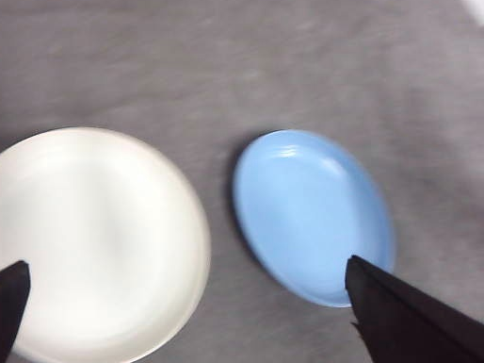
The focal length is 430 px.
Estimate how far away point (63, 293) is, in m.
0.35
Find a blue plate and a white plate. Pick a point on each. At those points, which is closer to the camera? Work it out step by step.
Blue plate: pixel (311, 208), depth ≈ 49.3 cm
White plate: pixel (87, 204), depth ≈ 39.3 cm
Depths: 39.3 < 49.3
Closer to the camera: white plate
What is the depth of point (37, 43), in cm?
44.8
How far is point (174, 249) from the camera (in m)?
0.40
